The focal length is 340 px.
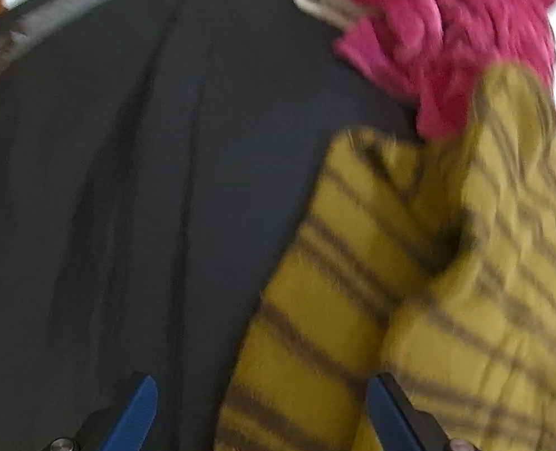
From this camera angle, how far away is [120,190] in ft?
0.605

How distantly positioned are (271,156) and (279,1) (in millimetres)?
241

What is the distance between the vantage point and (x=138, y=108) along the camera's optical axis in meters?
0.215

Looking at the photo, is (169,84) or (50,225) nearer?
(50,225)

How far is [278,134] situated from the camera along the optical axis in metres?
0.238

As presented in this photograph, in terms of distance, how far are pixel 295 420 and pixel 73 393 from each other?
11.3cm

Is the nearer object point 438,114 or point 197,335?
point 197,335

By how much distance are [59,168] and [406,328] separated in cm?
22.9

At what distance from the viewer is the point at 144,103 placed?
218 millimetres

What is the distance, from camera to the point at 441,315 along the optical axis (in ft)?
0.622

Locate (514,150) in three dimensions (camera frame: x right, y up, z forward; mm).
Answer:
(209, 76, 247)

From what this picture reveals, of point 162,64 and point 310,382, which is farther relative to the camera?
point 162,64

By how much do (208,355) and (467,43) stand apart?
1.164ft

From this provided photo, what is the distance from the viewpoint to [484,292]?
209 mm

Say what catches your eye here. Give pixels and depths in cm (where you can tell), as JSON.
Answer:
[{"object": "crimson fleece garment", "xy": [435, 0]}, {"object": "black cloth", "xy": [73, 196], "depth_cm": 17.4}]

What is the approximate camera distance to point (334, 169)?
0.770 feet

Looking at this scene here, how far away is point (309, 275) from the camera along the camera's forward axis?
0.194m

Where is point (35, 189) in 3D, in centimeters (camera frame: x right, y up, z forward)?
(-14.4, 2.8, 16.7)
